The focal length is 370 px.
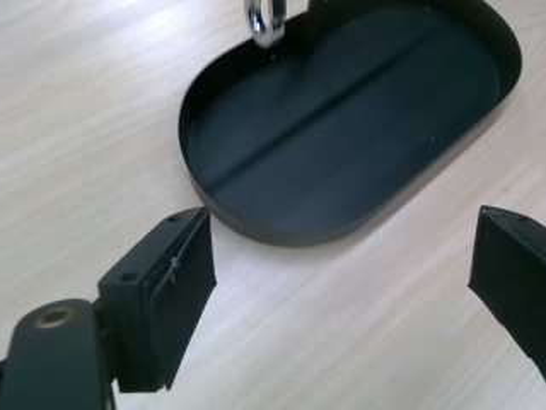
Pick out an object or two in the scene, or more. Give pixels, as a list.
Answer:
- tray (226, 209)

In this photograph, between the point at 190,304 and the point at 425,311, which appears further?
the point at 425,311

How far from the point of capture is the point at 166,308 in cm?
7.4

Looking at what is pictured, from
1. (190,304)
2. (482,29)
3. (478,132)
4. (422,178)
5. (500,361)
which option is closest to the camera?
(190,304)

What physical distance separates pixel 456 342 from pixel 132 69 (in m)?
0.299

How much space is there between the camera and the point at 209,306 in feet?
0.723

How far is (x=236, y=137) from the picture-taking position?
0.881 ft

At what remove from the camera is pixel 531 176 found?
268 millimetres

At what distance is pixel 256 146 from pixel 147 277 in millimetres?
204

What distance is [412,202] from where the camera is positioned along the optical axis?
25.4 centimetres

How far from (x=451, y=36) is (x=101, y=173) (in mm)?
316

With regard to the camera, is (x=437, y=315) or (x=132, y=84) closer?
(x=437, y=315)

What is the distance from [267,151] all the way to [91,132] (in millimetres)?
122

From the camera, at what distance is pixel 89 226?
0.783 feet

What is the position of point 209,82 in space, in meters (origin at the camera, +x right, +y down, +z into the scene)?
(-0.045, -0.087, 0.267)

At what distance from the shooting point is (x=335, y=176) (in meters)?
0.260

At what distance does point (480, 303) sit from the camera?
0.226 metres

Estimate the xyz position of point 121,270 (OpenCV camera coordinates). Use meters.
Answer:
(-0.028, 0.012, 0.072)
